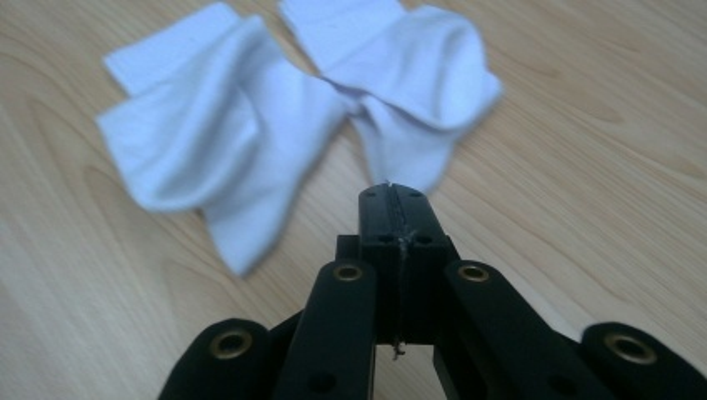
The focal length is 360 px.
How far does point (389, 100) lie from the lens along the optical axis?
0.158m

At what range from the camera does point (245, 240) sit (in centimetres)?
15.0

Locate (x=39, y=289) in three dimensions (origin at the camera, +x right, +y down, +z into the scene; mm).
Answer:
(-119, 34, 137)

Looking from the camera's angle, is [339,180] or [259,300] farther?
[339,180]

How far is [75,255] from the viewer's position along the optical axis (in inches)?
5.63

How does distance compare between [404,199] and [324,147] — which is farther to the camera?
[324,147]

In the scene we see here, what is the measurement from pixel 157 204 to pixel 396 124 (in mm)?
98

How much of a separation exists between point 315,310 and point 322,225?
98 millimetres

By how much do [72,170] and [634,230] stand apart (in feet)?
0.859

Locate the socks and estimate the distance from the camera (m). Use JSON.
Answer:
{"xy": [275, 117], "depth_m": 0.172}

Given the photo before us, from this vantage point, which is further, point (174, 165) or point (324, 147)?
point (324, 147)

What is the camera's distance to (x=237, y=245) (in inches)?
5.86

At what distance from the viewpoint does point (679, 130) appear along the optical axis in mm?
206

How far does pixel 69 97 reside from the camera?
174mm

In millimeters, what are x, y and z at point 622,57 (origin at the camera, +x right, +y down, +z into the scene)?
(171, -90, 228)

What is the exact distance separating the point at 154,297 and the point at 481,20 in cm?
23.6

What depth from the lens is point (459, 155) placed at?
0.598ft

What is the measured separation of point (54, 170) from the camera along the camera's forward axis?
15.7cm
